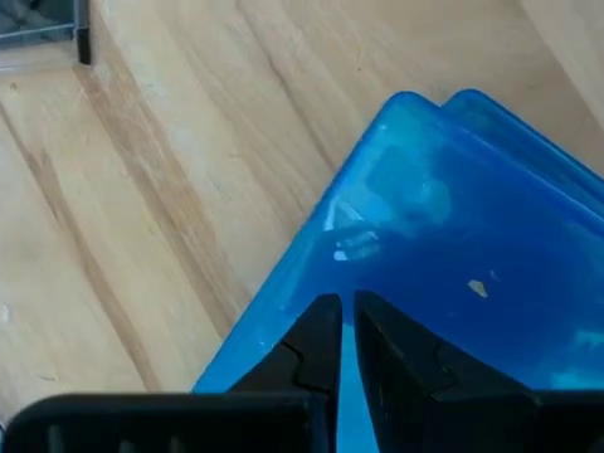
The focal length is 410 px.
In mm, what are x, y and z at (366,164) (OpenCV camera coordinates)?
(16, -16, 103)

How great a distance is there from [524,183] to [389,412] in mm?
59

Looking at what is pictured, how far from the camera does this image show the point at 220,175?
14.6cm

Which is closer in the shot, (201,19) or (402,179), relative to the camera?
(402,179)

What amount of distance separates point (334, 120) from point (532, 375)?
0.089 metres

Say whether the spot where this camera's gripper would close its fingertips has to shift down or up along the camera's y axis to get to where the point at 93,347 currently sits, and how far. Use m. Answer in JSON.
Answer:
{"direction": "down", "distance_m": 0.034}

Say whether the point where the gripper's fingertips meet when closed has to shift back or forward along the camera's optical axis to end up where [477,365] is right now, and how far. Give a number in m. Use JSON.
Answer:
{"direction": "back", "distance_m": 0.044}

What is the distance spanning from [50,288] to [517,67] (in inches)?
7.96

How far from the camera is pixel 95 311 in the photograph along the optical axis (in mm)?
177

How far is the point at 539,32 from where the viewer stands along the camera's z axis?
0.348 ft

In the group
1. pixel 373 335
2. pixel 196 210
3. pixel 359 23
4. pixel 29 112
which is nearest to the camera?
pixel 373 335

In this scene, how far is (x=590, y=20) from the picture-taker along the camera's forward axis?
0.334 feet

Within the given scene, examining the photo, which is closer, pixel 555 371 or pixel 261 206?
pixel 555 371

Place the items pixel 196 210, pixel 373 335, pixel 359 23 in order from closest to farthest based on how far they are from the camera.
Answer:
pixel 373 335 < pixel 359 23 < pixel 196 210

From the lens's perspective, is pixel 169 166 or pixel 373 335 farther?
pixel 169 166

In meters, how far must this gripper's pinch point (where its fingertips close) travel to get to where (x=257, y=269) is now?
0.045

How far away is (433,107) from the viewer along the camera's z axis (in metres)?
0.097

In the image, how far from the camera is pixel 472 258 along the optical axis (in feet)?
0.323

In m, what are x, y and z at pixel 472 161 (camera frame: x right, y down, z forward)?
(0.040, -0.015, 0.095)

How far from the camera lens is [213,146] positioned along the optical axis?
146 millimetres

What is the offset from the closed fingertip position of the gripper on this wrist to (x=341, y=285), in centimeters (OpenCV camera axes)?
(0.0, -0.4, 0.1)

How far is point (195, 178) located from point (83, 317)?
0.287 feet

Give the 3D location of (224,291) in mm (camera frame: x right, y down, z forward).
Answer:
(-29, 24, 151)

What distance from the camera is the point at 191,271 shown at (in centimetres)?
15.6

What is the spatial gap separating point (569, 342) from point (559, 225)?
28mm

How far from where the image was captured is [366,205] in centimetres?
10.4
